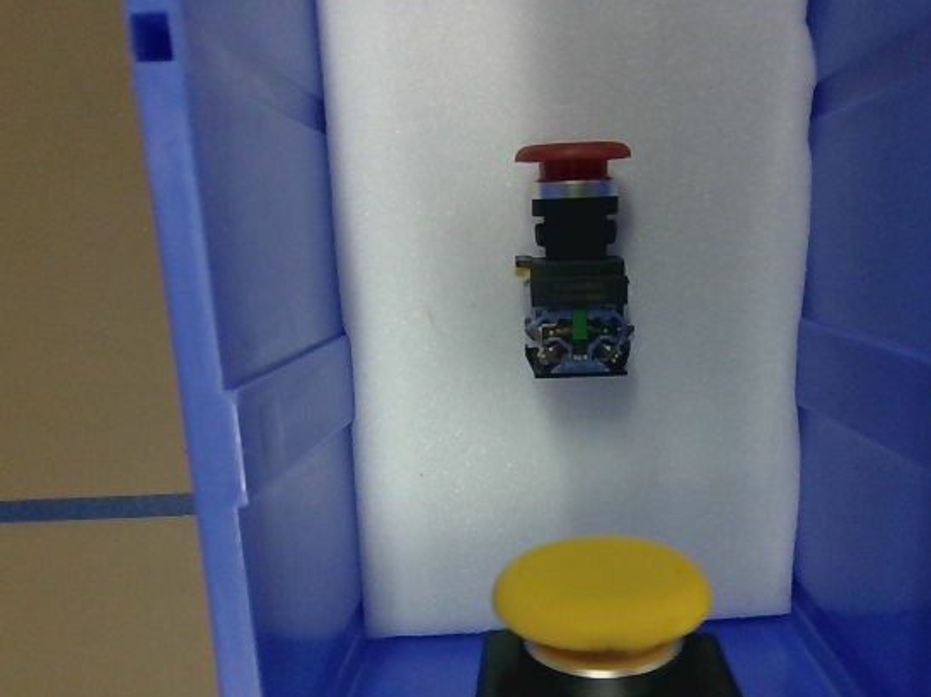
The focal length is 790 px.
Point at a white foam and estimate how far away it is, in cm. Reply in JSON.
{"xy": [486, 460], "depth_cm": 30.4}
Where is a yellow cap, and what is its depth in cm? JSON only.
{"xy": [589, 595], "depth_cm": 14.6}
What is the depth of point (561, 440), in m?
0.304
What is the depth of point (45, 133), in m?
0.307
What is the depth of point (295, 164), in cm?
24.9
